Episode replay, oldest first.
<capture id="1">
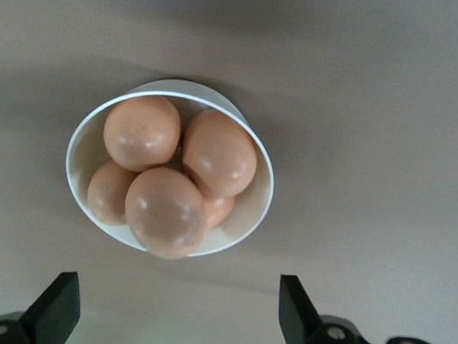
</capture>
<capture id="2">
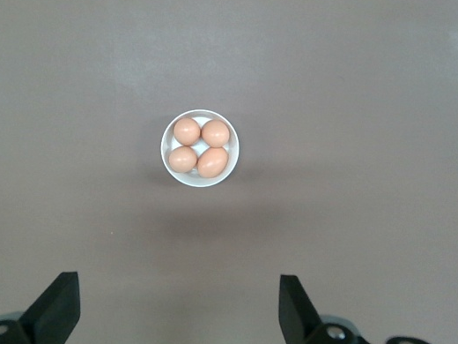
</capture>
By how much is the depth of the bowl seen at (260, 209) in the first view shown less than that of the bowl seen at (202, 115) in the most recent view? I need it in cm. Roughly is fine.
34 centimetres
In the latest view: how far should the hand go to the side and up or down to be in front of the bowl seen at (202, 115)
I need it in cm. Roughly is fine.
1 centimetre right and 8 centimetres up
